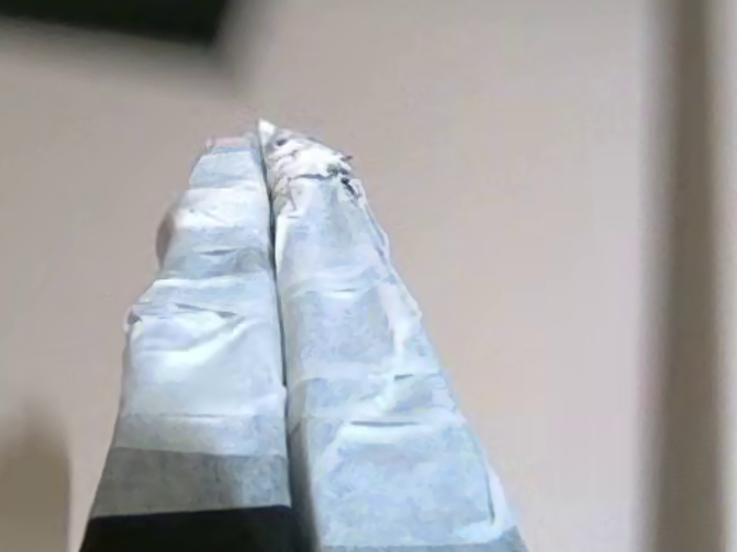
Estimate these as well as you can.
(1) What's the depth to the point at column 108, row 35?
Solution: approximately 354mm
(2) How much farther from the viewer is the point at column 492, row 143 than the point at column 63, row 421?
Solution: approximately 60mm
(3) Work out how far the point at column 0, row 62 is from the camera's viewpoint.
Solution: approximately 344mm
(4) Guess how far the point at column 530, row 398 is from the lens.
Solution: approximately 297mm
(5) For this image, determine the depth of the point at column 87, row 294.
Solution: approximately 302mm
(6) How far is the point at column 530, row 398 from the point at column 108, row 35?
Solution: approximately 216mm
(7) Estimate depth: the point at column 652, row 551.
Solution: approximately 280mm
